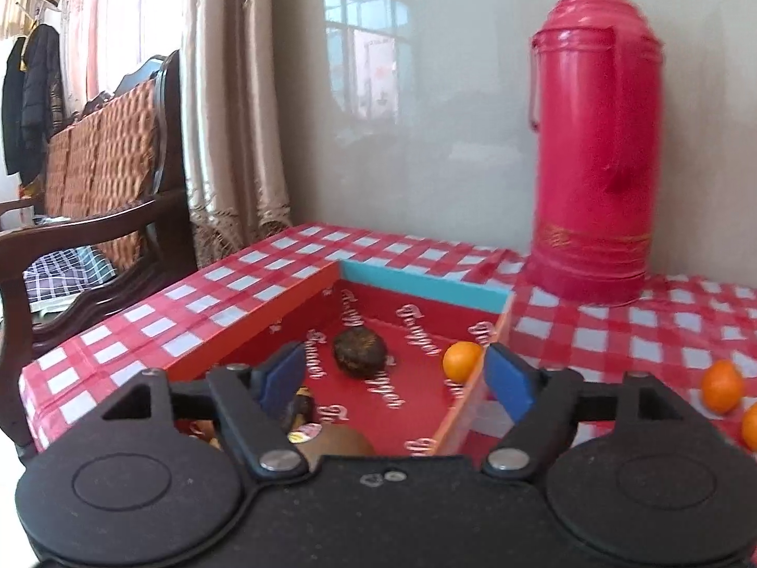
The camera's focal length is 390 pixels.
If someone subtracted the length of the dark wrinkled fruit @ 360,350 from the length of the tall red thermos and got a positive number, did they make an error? no
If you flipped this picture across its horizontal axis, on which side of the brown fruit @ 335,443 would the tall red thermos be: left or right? right
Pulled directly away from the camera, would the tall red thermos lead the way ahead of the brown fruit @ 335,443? yes
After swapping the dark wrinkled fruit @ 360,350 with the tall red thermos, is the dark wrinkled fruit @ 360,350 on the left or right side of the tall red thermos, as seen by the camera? right
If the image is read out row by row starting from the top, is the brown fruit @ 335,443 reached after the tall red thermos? yes
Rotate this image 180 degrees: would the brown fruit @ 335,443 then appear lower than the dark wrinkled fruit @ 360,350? no
